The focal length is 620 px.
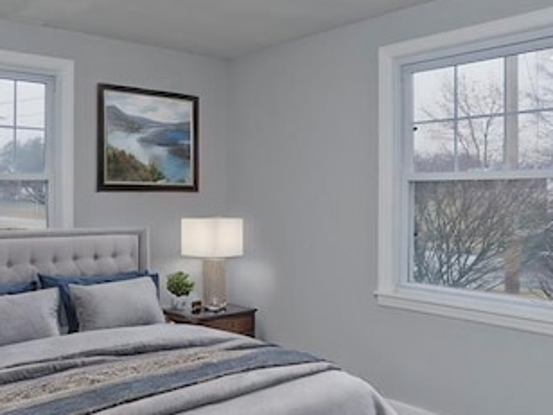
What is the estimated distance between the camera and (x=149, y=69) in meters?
4.74

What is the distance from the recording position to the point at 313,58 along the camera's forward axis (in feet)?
15.0

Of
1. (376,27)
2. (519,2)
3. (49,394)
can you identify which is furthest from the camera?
(376,27)

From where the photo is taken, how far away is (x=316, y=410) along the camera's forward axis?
8.69ft

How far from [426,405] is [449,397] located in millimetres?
173

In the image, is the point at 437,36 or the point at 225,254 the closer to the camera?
the point at 437,36

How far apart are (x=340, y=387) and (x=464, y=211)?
159 cm

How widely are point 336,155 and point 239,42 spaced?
1147mm

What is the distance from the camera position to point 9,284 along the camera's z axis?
3.66 meters

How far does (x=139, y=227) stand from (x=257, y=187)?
3.37 feet

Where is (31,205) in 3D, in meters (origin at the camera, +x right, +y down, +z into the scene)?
(-1.70, -0.01, 4.13)

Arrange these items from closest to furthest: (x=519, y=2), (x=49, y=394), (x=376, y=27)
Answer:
1. (x=49, y=394)
2. (x=519, y=2)
3. (x=376, y=27)

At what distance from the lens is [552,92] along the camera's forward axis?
3.58 m

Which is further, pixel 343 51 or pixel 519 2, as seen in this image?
pixel 343 51

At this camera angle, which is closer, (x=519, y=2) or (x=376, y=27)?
(x=519, y=2)

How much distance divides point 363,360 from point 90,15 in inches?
114

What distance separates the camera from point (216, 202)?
5263 millimetres

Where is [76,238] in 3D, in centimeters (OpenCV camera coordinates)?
(-137, 21, 411)

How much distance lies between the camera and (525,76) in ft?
12.1

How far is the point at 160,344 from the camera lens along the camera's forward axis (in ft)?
10.1

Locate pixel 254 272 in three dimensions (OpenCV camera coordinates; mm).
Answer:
(-196, 519, 5058)

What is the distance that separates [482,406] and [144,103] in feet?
9.99

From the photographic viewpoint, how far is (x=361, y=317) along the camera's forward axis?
14.2 feet
